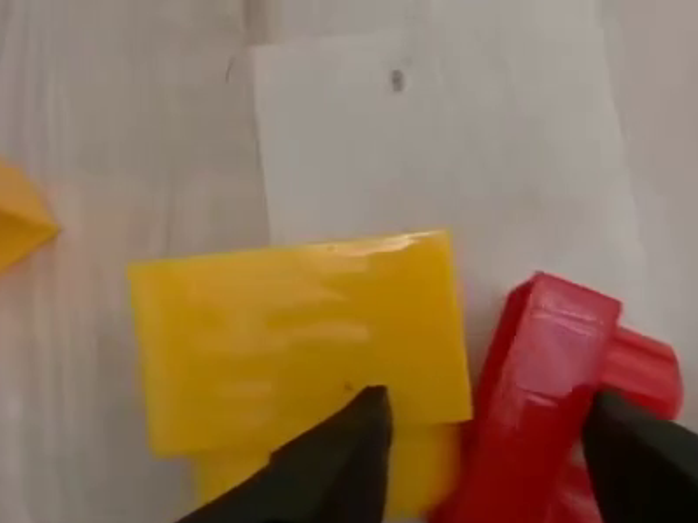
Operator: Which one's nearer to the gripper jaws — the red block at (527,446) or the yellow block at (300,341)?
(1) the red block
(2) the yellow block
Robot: (1)
